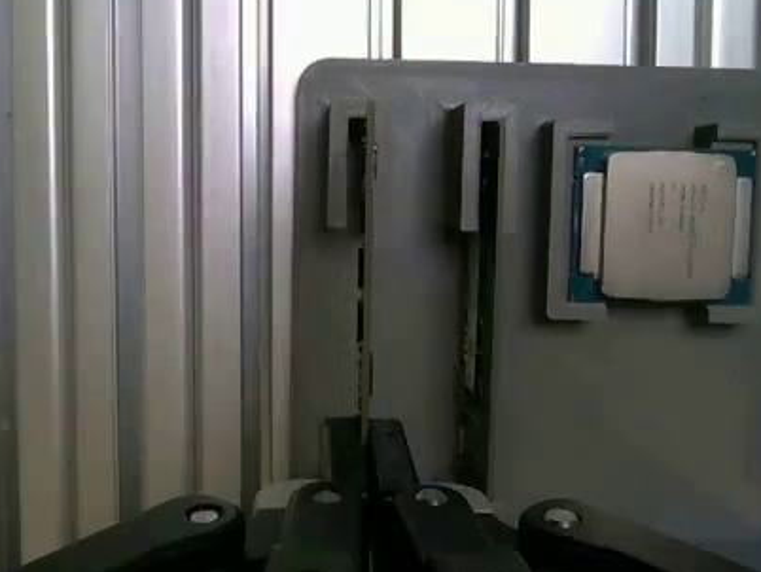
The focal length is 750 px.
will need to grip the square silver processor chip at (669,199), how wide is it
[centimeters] Around 3.7 cm across.
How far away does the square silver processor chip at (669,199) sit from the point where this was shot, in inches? Close to 8.2 in.
